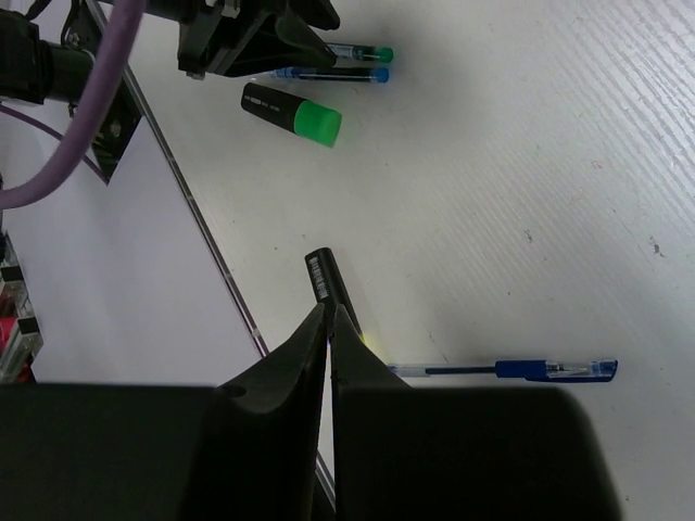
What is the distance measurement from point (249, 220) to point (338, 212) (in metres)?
0.104

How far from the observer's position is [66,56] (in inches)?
18.25

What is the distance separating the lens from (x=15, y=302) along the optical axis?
2.607ft

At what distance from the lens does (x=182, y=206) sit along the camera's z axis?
17.58 inches

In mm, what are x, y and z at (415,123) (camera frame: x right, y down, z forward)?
(45, -96, 284)

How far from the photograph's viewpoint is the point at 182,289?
46.2 cm

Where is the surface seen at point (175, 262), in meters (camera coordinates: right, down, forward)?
(-0.189, -0.005, 0.466)

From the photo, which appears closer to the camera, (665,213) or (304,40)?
(665,213)

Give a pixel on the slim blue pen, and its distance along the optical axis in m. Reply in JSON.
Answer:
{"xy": [510, 370], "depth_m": 0.258}

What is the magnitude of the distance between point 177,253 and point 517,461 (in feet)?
1.558

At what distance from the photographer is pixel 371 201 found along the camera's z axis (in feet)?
1.019

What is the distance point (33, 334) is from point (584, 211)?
0.884 meters

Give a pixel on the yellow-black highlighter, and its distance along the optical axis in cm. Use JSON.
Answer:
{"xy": [328, 278], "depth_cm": 32.8}

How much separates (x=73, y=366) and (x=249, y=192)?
0.514 m

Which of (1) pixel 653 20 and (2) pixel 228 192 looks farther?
(2) pixel 228 192

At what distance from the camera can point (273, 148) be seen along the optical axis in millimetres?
364

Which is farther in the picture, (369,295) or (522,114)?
(369,295)

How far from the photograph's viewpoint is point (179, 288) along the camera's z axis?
1.531ft

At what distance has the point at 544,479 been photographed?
0.030m
